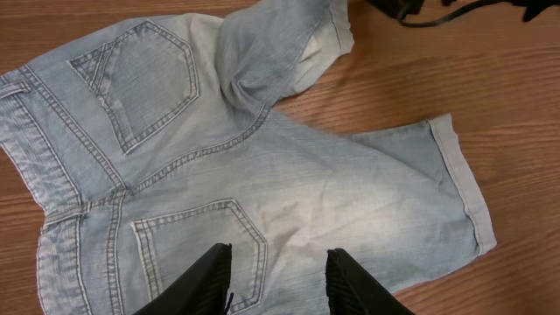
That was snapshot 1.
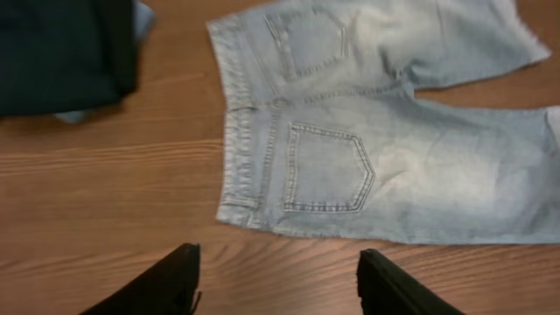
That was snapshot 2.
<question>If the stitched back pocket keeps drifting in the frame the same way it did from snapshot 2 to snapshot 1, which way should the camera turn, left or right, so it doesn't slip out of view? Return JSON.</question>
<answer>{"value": "left"}</answer>
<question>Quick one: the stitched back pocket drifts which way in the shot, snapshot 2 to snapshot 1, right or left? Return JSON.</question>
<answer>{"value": "left"}</answer>
